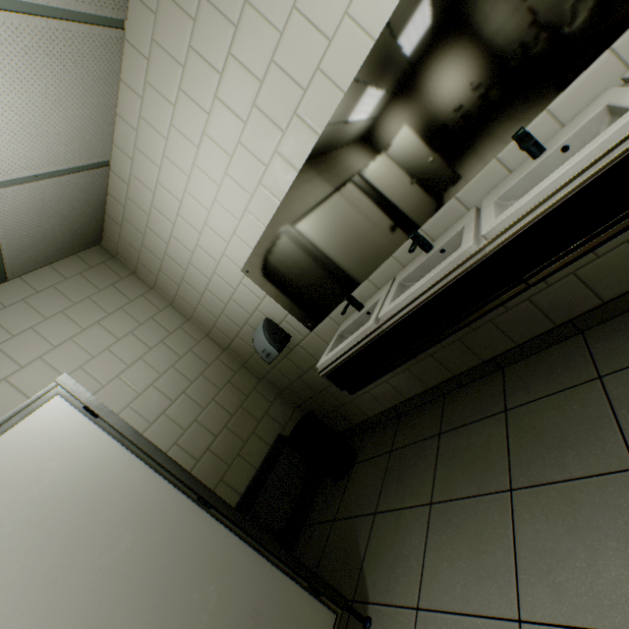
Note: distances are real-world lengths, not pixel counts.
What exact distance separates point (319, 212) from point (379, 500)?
205 centimetres

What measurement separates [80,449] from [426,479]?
191 cm

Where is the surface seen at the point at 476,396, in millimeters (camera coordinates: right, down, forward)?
(1124, 570, 2186)

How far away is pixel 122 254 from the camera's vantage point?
324 centimetres

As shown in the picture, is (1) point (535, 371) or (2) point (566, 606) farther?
(1) point (535, 371)

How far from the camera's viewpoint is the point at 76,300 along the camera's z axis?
2852 millimetres

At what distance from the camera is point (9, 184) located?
2.08 m

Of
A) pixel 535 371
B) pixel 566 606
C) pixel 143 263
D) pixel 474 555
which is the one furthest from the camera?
pixel 143 263

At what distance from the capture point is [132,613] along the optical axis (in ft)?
3.94

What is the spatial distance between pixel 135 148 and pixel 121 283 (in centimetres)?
133

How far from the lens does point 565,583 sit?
1.11 m

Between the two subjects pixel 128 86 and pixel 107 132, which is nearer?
pixel 128 86

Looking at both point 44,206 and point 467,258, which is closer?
point 467,258

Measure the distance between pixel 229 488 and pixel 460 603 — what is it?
6.32 feet

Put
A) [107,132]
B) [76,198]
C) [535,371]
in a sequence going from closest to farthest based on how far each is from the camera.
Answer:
[535,371]
[107,132]
[76,198]

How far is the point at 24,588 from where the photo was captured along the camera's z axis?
3.60 ft

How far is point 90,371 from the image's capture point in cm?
261

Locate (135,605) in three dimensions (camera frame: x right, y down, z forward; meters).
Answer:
(-0.69, 1.13, 1.22)

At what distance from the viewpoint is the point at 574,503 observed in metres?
1.26

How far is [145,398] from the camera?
2723 mm

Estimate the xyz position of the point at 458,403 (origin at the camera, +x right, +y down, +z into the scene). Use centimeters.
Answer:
(105, 65, 229)

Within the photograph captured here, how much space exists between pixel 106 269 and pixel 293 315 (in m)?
2.01

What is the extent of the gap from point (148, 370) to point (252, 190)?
1859 millimetres
